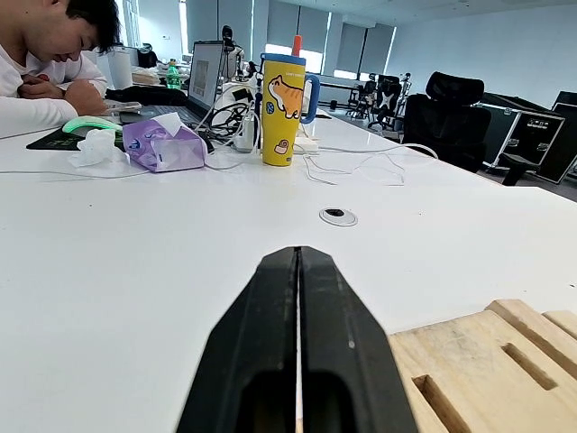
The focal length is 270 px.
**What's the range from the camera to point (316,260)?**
3.3 inches

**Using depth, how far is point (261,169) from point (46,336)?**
17.9 inches

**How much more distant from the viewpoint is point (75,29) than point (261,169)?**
5.9 inches

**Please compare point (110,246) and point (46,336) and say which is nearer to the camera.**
Point (46,336)

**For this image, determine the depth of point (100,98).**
31.2 inches

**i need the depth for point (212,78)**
34.4 inches

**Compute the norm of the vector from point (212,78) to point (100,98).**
12.9 inches

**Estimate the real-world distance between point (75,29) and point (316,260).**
41.1 inches

